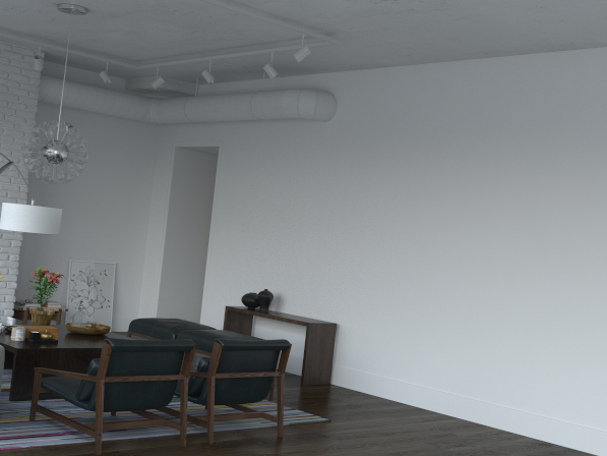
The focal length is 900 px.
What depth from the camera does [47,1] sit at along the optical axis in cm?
777

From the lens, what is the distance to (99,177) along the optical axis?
11393mm

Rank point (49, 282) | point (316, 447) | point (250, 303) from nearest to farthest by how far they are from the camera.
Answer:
point (316, 447) → point (49, 282) → point (250, 303)

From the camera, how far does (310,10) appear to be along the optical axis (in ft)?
23.3

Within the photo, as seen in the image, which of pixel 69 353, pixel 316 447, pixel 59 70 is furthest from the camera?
pixel 59 70

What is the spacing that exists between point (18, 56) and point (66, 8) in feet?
7.96

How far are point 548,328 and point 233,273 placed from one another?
4.24 meters

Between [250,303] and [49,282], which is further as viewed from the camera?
[250,303]

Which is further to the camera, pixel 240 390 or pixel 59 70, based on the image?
pixel 59 70

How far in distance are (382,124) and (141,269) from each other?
442 centimetres

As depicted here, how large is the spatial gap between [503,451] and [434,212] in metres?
2.45

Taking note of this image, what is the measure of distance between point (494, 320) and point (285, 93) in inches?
132

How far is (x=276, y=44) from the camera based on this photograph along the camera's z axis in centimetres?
847

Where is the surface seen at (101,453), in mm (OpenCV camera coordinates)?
(-1225, 1365, 5532)

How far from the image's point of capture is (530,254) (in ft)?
24.8

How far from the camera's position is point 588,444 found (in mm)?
7012

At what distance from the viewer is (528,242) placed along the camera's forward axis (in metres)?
7.59

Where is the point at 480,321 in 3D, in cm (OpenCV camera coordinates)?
(155, 82, 789)

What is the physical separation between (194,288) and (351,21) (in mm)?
5606

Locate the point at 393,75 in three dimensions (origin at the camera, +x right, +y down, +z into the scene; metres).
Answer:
(0.90, -1.51, 8.90)

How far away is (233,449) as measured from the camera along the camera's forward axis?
5992mm

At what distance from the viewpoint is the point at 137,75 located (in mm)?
11176

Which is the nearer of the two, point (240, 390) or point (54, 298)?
point (240, 390)
